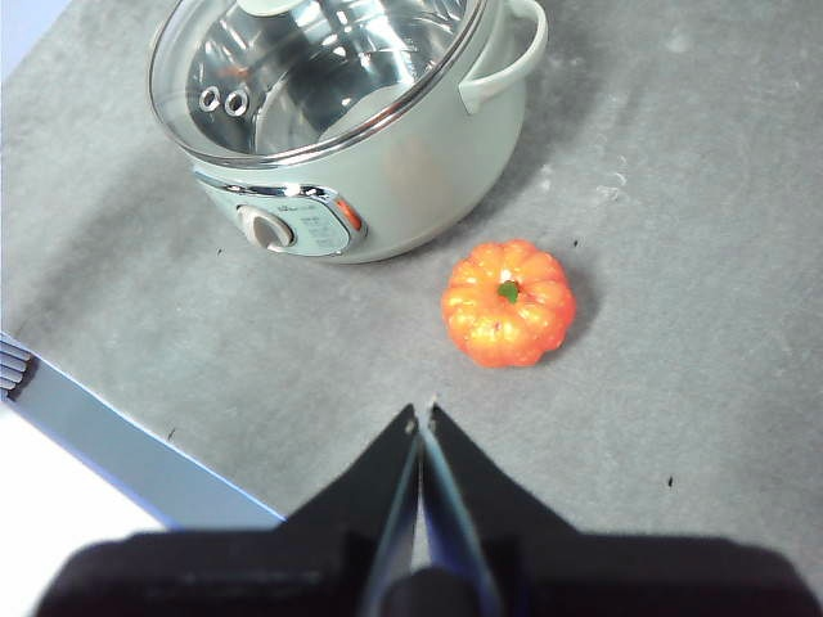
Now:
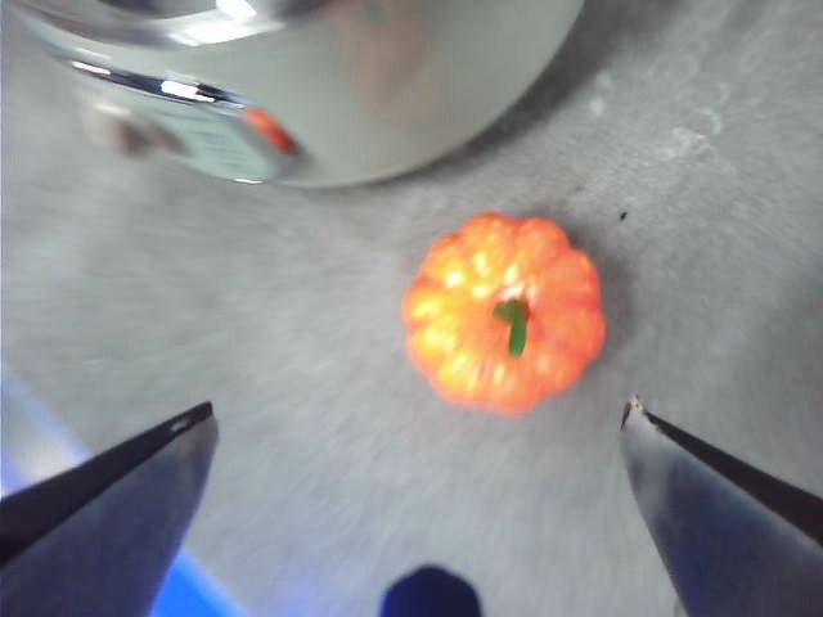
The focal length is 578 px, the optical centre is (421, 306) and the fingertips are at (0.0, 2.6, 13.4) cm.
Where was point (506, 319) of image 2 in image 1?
[505, 294]
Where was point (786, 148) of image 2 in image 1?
[669, 184]
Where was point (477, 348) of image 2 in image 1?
[491, 316]
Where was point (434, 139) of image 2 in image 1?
[443, 211]
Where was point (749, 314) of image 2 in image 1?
[669, 282]
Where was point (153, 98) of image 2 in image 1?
[277, 199]
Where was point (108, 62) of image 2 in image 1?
[249, 183]
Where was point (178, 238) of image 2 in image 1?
[281, 317]
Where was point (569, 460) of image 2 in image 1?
[574, 399]
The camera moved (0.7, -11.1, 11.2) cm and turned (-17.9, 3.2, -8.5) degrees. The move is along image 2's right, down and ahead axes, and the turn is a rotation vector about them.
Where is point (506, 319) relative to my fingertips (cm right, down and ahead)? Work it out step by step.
In image 1: (505, 294)
Lens distortion: small
With the camera's turn undone = (505, 294) rotated by (17.9, -3.2, 8.5) degrees = (491, 119)
Shift in y = 119 - 319 = -200 px
Pixels from centre = 119 - 306 = -187 px
Depth = (focal length × move down - pixels from centre × move ahead) / shift = (578 × (-11.1) - (-187) × 11.2) / (-200) = (-6415.8 - (-2094.4)) / (-200) = -4321.4 / (-200) = 21.6 cm
Right of the camera = (x - centre x) × depth / focal length = (506 - 421) × 21.6 / 578 = 3.2 cm
Down from the camera = (y - centre y) × depth / focal length = (319 - 306) × 21.6 / 578 = 0.5 cm
Offset = (right, down, depth) - fingertips = (3.2, 0.5, 21.6) - (0.0, 2.6, 13.4) = (3.2, -2.1, 8.2) cm
If I closed now, would that point be between the fingertips? no
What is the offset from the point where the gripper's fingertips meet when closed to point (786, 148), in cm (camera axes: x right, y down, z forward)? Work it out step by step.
In image 1: (669, 184)
Lens distortion: small
With the camera's turn undone = (669, 184) rotated by (17.9, -3.2, 8.5) degrees = (688, 23)
Shift in y = 23 - 148 = -125 px
Pixels from centre = 23 - 306 = -283 px
Depth = (focal length × move down - pixels from centre × move ahead) / shift = (578 × (-11.1) - (-283) × 11.2) / (-125) = (-6415.8 - (-3169.6)) / (-125) = -3246.2 / (-125) = 26.0 cm
Right of the camera = (x - centre x) × depth / focal length = (786 - 421) × 26.0 / 578 = 16.4 cm
Down from the camera = (y - centre y) × depth / focal length = (148 - 306) × 26.0 / 578 = -7.1 cm
Offset = (right, down, depth) - fingertips = (16.4, -7.1, 26.0) - (0.0, 2.6, 13.4) = (16.4, -9.7, 12.6) cm
If I closed now, would that point be between the fingertips? no
